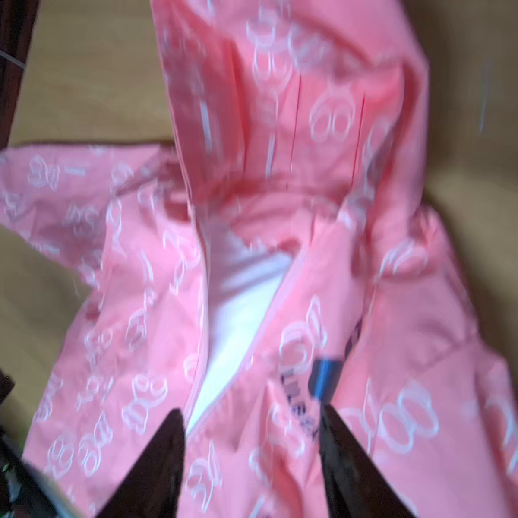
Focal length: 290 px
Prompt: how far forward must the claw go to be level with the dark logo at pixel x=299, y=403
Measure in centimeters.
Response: 9.6 cm

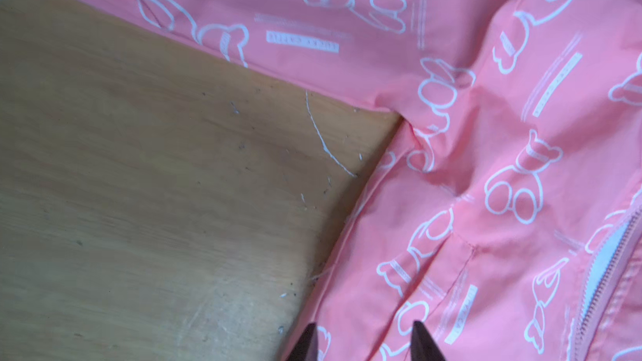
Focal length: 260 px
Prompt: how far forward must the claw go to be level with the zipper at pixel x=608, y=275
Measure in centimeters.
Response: 9.0 cm

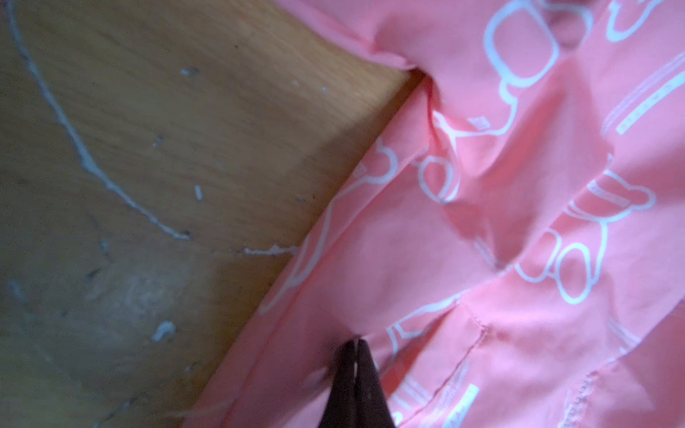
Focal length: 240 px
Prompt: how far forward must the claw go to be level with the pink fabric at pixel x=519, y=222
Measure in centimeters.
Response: 2.3 cm

